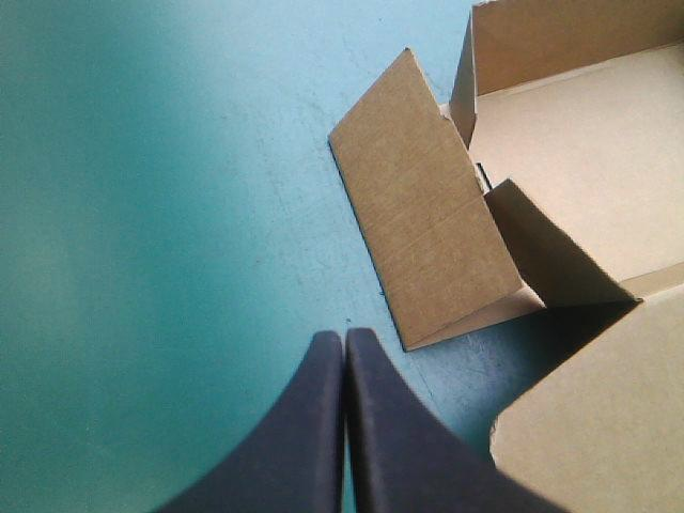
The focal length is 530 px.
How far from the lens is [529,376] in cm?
34.7

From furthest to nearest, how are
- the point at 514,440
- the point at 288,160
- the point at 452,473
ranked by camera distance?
1. the point at 288,160
2. the point at 514,440
3. the point at 452,473

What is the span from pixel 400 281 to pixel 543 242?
9.7 centimetres

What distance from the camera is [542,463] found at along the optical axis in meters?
0.244

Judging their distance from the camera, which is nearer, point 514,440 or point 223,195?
point 514,440

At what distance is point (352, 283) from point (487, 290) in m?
0.113

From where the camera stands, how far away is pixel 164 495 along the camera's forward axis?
0.323m

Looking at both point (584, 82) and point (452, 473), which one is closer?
point (452, 473)

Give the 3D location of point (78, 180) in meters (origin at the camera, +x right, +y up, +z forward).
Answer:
(-0.201, 0.039, 0.413)

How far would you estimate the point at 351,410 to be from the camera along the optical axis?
9.9 centimetres

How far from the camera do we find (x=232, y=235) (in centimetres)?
39.2

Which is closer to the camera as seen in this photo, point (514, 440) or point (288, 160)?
point (514, 440)

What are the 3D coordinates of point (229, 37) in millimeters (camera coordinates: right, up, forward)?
(-96, 170, 470)

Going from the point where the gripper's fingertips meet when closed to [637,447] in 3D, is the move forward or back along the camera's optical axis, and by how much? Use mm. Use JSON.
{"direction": "forward", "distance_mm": 128}

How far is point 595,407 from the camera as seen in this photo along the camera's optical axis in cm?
24.9

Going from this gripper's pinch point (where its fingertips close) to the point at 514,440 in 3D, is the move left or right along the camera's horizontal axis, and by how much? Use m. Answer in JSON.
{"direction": "right", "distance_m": 0.079}

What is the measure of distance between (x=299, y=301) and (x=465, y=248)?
0.419ft

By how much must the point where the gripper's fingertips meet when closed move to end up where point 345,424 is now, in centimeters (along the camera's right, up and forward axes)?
(0.0, -0.7, -1.5)

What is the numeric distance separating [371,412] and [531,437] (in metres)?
0.195

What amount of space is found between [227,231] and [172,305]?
0.214 ft

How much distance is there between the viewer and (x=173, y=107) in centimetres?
44.0

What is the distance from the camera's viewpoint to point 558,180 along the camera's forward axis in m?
0.405

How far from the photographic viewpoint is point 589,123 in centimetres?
42.5

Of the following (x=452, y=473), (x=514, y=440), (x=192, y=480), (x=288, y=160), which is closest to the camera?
(x=452, y=473)

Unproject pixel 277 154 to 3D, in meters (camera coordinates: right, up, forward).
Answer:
(-0.048, 0.060, 0.420)

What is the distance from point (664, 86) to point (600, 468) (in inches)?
13.06

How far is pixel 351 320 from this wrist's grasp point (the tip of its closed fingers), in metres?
0.246
